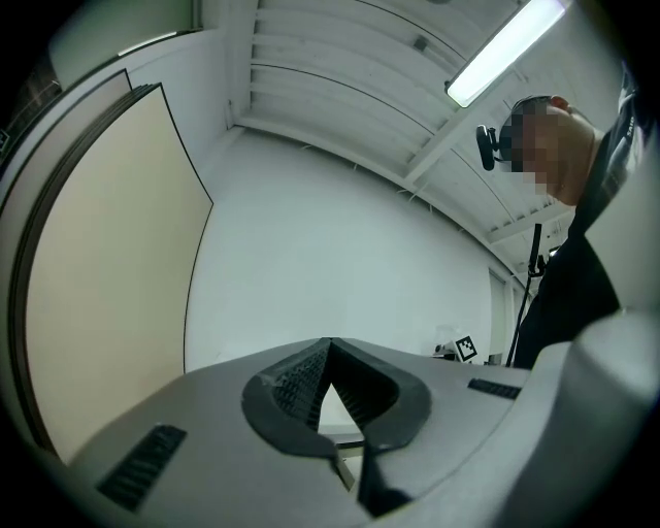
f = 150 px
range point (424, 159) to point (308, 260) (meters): 1.5
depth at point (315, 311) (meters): 1.1
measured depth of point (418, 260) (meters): 1.5
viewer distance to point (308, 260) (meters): 1.1
